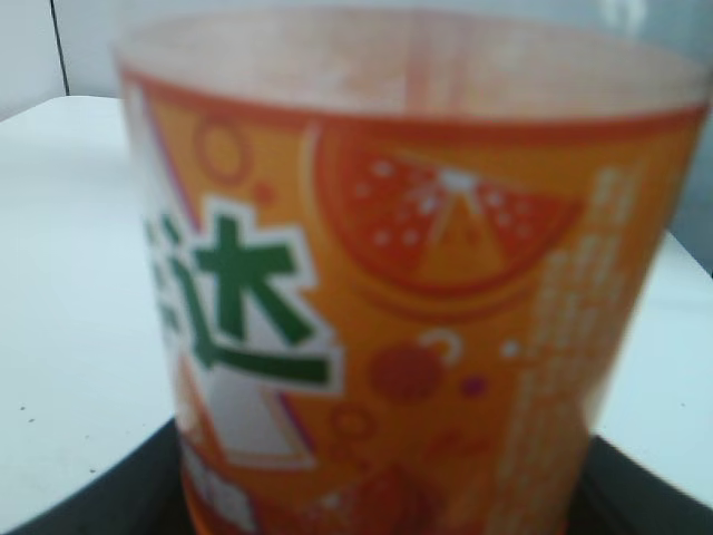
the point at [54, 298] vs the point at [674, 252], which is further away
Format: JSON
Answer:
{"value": "point at [674, 252]"}
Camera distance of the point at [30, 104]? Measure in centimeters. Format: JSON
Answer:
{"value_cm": 57.1}
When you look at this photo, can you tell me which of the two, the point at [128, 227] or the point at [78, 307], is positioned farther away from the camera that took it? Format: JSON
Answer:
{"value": "point at [128, 227]"}
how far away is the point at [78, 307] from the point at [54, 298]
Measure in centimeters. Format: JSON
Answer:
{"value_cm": 1.5}
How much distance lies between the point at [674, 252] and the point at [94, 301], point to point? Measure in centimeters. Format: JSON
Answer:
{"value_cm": 35.5}
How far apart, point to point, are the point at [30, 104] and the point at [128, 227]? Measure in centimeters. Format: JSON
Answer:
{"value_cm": 33.1}
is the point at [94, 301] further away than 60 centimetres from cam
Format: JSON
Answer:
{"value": false}
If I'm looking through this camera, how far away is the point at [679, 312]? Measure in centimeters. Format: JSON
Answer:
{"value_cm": 30.1}
